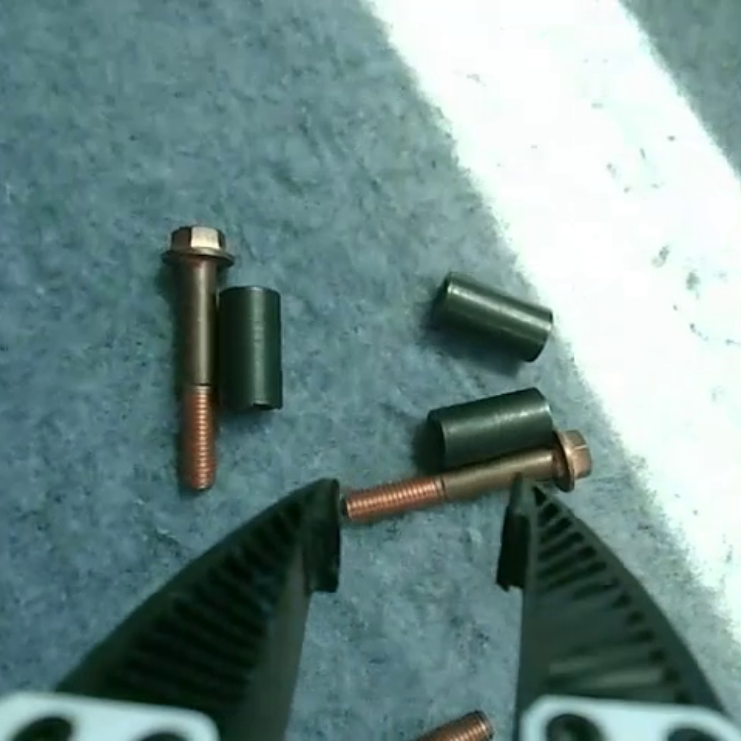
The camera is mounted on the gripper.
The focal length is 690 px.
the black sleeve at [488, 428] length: 4 cm
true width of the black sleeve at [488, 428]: 2 cm
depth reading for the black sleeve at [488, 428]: 20 cm
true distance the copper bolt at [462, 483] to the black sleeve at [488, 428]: 2 cm
